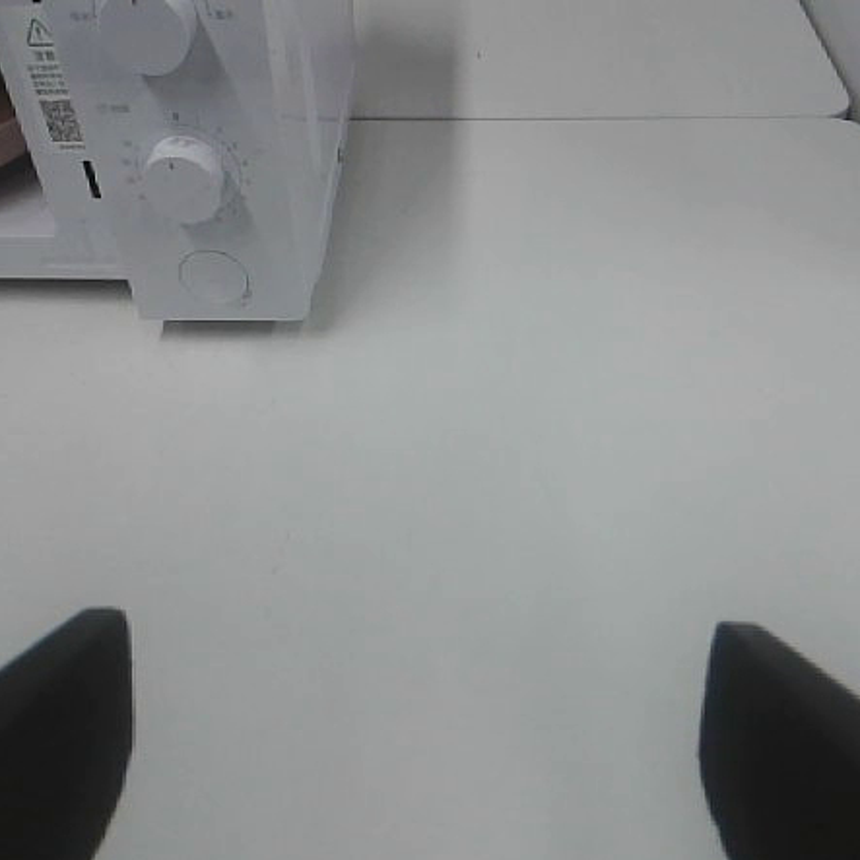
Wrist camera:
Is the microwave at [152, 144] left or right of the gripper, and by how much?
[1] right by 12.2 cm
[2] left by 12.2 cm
2
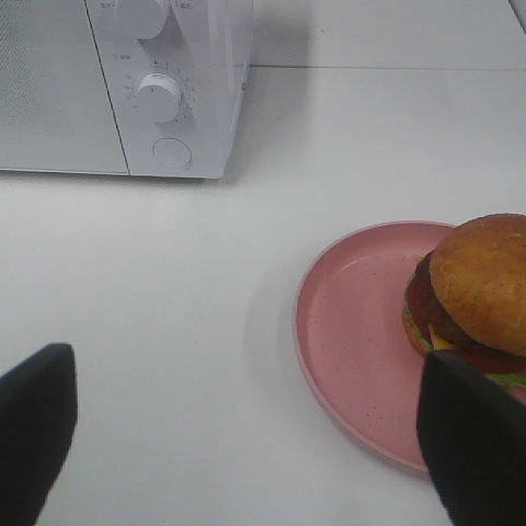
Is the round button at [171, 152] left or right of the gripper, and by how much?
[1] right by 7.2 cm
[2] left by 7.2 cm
2
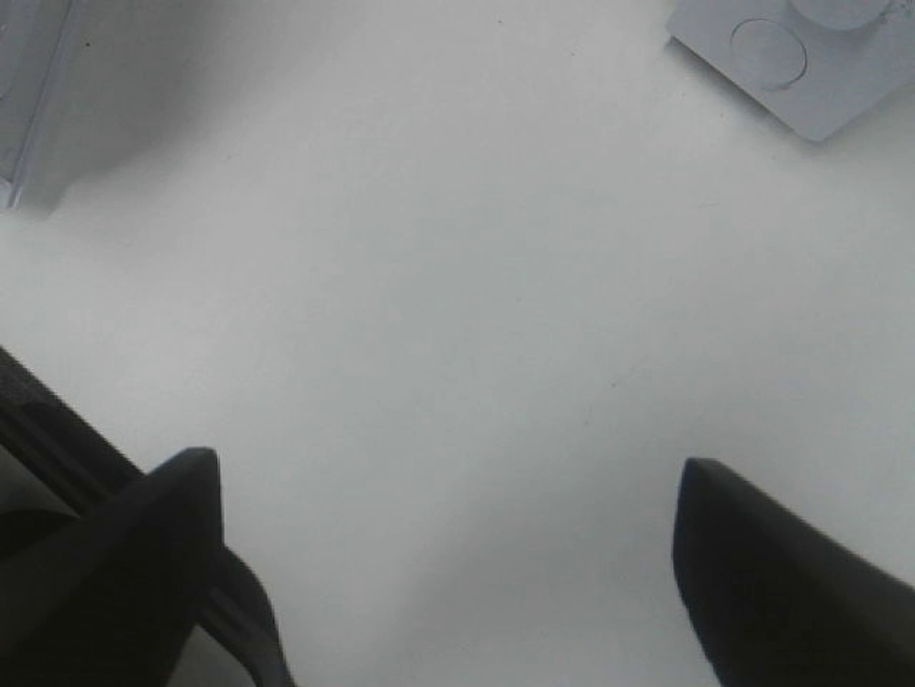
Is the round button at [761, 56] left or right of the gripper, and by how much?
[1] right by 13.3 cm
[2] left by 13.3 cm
1
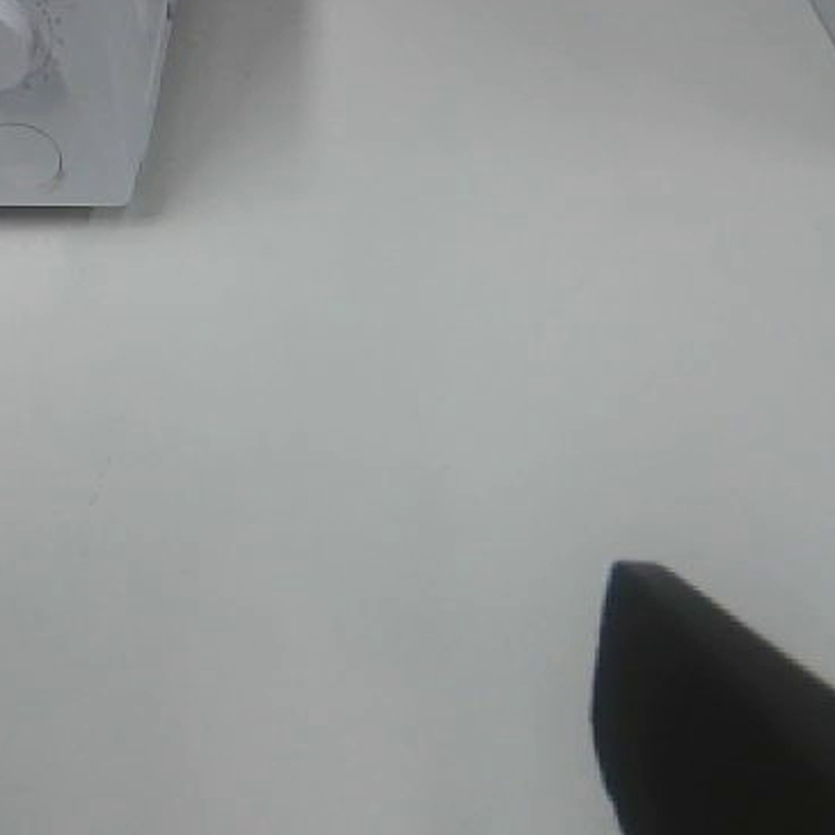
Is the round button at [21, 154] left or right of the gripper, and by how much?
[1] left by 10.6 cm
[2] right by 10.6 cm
1
